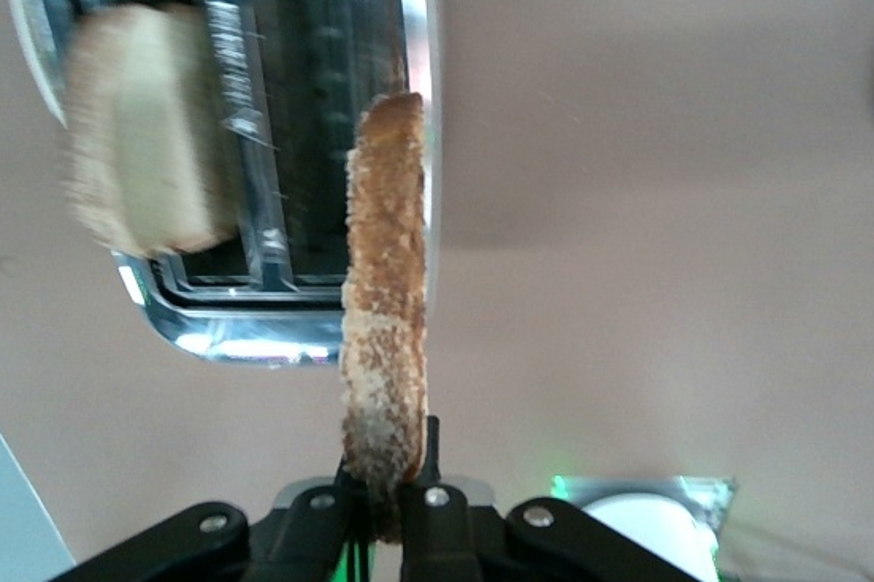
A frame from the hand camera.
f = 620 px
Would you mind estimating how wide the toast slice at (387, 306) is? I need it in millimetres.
Roughly 16 millimetres.
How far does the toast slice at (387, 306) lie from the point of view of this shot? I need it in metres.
Roughly 0.120 metres.
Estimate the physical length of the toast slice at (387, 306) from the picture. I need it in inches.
Roughly 3.8 inches.
